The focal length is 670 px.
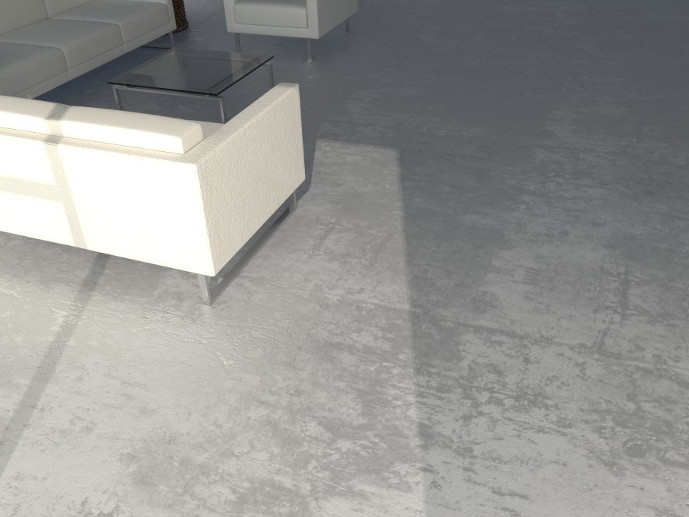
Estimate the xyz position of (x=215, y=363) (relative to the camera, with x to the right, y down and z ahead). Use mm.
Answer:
(-430, 350, 2235)

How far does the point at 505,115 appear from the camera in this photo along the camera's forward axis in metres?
3.92

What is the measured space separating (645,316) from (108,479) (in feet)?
6.00

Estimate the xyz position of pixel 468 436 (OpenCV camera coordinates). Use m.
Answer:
(0.36, 0.51, 1.94)

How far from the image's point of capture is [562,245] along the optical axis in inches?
109

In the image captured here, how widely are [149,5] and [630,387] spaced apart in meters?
4.26

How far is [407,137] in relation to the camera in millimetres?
3706

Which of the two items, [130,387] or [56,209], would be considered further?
[56,209]

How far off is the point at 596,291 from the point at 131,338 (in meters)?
1.69

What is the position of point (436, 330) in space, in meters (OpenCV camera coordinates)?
(0.32, 0.25, 2.34)

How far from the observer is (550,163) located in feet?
11.1

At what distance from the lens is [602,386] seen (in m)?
2.09

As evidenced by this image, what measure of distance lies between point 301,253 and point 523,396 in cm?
110

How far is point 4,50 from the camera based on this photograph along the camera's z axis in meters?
4.05

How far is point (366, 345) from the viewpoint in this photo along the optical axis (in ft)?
7.50

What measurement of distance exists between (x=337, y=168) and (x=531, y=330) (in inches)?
57.7

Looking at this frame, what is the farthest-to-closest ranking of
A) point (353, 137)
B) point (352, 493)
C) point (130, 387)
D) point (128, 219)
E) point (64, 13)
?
point (64, 13), point (353, 137), point (128, 219), point (130, 387), point (352, 493)

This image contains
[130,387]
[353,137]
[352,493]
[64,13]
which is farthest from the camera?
[64,13]

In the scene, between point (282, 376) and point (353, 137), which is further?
point (353, 137)

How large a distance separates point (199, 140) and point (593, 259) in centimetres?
158

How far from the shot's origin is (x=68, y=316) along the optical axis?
247cm

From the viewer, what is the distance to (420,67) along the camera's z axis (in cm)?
469

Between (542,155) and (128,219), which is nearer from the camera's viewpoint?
(128,219)
